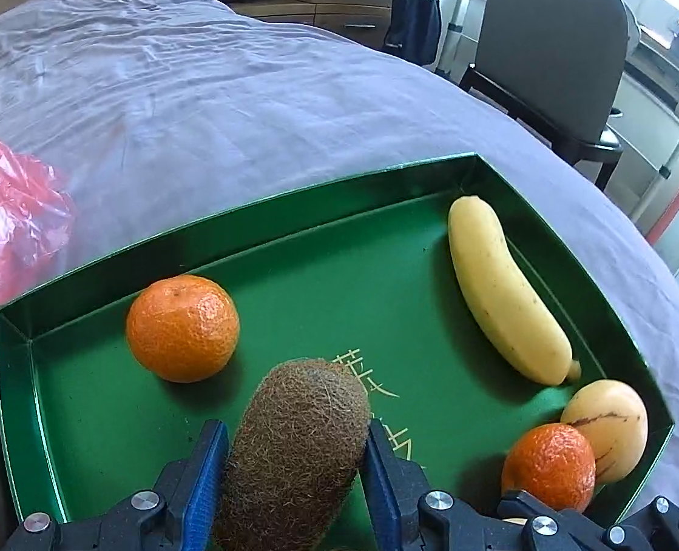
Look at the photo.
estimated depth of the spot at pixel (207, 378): 14.7 centimetres.
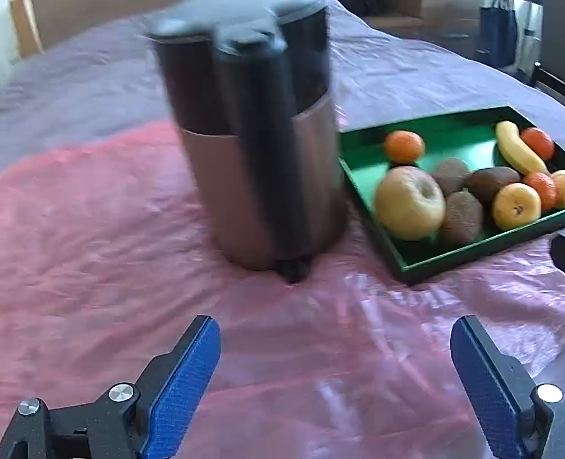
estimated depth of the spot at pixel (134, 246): 35.8 centimetres.
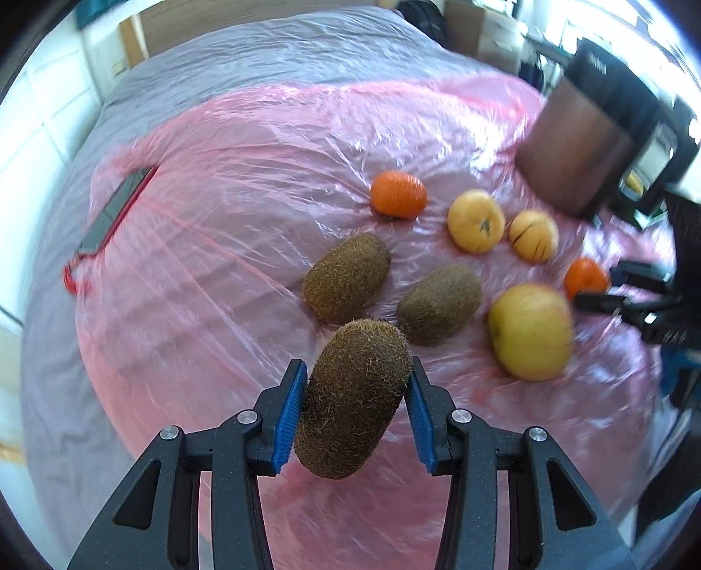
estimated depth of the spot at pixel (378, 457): 12.9 centimetres.
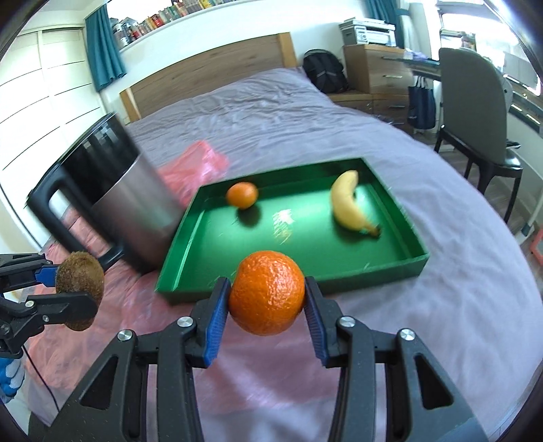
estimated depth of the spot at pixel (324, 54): 121.2 centimetres.
